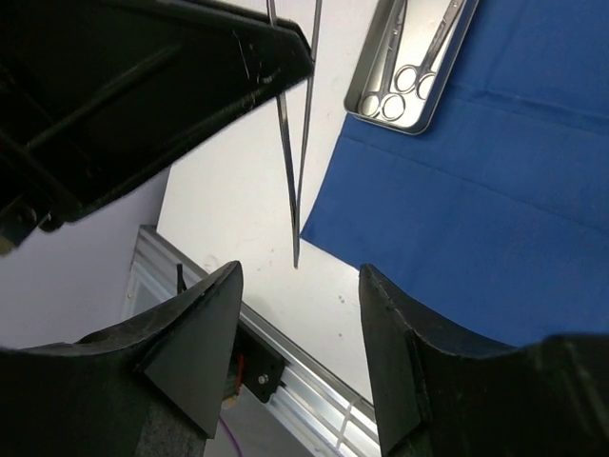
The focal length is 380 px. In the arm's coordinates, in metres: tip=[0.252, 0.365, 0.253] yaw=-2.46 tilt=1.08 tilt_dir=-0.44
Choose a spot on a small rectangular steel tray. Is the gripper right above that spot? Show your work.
Small rectangular steel tray: pixel (404, 30)
Going straight down, the gripper lands at: (475, 256)
Error right in the image ~ -0.062 m
Error up in the image ~ 0.227 m
Image right, in the arm's axes = (cos(yaw), sin(yaw)) = (cos(-2.46), sin(-2.46)) = (-0.777, -0.630)
Image up, in the arm's axes = (-sin(yaw), cos(yaw)) = (0.630, -0.777)
Move = error right * image right + error up * image up = -0.062 * (-0.777, -0.630) + 0.227 * (0.630, -0.777) = (0.191, -0.137) m
Target = tip + move = (0.252, 0.365) + (0.191, -0.137) = (0.443, 0.228) m
Distance to move = sqrt(0.191**2 + (-0.137)**2) = 0.235 m
Lined up (within 0.02 m)? 0.235 >= 0.02, so no
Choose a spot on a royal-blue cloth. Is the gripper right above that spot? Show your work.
Royal-blue cloth: pixel (481, 211)
Going straight down, the gripper lands at: (475, 256)
Error right in the image ~ 0.006 m
Error up in the image ~ 0.040 m
Image right, in the arm's axes = (cos(yaw), sin(yaw)) = (cos(-2.46), sin(-2.46)) = (-0.777, -0.630)
Image up, in the arm's axes = (-sin(yaw), cos(yaw)) = (0.630, -0.777)
Move = error right * image right + error up * image up = 0.006 * (-0.777, -0.630) + 0.040 * (0.630, -0.777) = (0.021, -0.035) m
Target = tip + move = (0.252, 0.365) + (0.021, -0.035) = (0.273, 0.330) m
Distance to move = sqrt(0.021**2 + (-0.035)**2) = 0.041 m
Lined up (within 0.02 m)? 0.041 >= 0.02, so no
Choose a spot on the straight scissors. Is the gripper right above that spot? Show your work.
Straight scissors: pixel (415, 78)
Going straight down, the gripper lands at: (475, 256)
Error right in the image ~ -0.052 m
Error up in the image ~ 0.175 m
Image right, in the arm's axes = (cos(yaw), sin(yaw)) = (cos(-2.46), sin(-2.46)) = (-0.777, -0.630)
Image up, in the arm's axes = (-sin(yaw), cos(yaw)) = (0.630, -0.777)
Move = error right * image right + error up * image up = -0.052 * (-0.777, -0.630) + 0.175 * (0.630, -0.777) = (0.151, -0.103) m
Target = tip + move = (0.252, 0.365) + (0.151, -0.103) = (0.403, 0.262) m
Distance to move = sqrt(0.151**2 + (-0.103)**2) = 0.183 m
Lined up (within 0.02 m)? 0.183 >= 0.02, so no
